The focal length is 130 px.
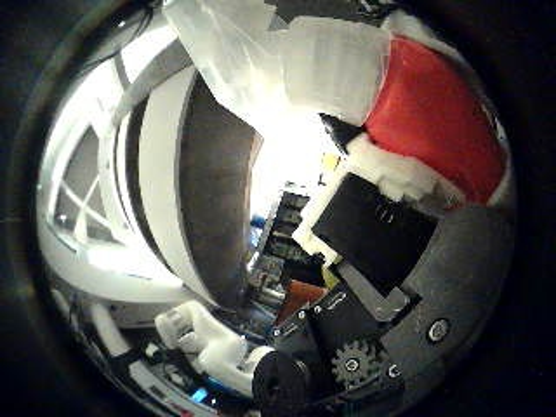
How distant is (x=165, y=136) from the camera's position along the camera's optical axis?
112.8cm

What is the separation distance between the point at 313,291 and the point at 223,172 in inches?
107.89

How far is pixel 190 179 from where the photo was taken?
147.0 centimetres

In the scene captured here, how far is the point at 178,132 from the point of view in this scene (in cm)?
108.9

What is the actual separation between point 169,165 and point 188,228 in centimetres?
88.2

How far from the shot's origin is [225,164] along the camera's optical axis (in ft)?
6.457

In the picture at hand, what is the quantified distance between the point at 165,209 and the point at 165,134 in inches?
39.46

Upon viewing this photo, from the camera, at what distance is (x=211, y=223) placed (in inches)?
80.87

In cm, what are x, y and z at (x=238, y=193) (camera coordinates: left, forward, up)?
(75.1, 256.6, 24.9)

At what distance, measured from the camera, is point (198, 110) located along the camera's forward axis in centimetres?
119.1

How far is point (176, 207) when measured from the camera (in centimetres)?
140.7

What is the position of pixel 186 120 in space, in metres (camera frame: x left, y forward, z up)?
(1.000, 1.118, 0.953)

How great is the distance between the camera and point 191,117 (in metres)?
1.159

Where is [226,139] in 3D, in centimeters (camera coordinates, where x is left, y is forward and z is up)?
(76.4, 181.8, 101.7)

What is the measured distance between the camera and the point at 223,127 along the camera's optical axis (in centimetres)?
166.1

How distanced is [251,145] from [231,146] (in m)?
0.555

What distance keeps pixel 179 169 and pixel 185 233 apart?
2.892ft

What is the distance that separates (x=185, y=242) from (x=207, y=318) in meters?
1.777
